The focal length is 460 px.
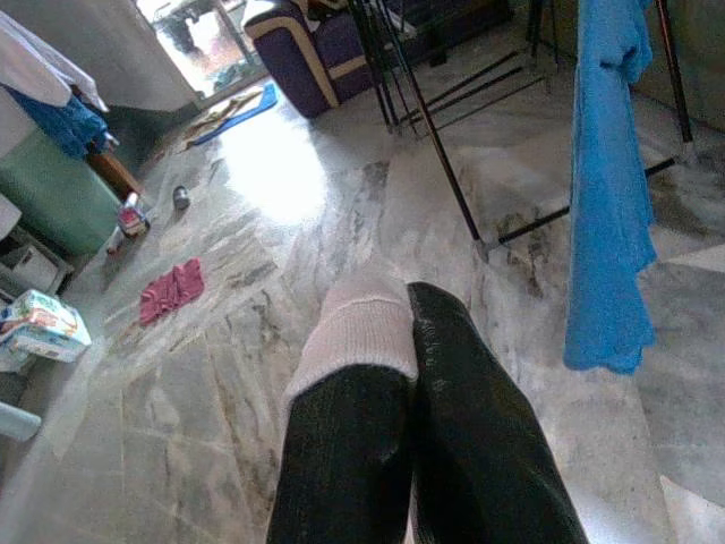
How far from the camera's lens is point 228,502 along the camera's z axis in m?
0.97

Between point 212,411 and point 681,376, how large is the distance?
3.388 feet

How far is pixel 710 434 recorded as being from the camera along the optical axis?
0.73m

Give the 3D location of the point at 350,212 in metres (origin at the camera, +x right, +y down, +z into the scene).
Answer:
(-0.049, -0.190, 1.493)

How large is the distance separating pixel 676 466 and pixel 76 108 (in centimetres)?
236.0

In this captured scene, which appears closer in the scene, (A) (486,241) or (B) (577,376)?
(B) (577,376)

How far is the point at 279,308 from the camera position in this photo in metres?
1.32

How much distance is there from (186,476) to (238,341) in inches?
14.56

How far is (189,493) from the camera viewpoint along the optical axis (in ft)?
3.36

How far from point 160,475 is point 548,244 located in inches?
43.02

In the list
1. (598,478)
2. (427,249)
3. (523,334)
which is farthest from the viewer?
(427,249)

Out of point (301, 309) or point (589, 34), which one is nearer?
point (589, 34)

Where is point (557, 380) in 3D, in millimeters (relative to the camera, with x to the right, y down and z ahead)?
(375, 214, 882)

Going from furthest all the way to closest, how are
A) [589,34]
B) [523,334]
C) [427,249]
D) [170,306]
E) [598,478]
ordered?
[170,306], [427,249], [523,334], [598,478], [589,34]

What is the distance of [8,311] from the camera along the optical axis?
1543mm

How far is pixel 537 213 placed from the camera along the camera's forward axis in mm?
1177

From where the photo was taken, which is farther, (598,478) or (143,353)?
(143,353)

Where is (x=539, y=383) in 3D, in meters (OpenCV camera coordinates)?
(0.343, 0.223, 0.892)

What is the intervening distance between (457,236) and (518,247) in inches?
6.86

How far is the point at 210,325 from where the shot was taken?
1.39 meters

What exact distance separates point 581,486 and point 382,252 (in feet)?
2.50

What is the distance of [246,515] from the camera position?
0.94 meters

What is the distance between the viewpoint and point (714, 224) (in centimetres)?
96.3
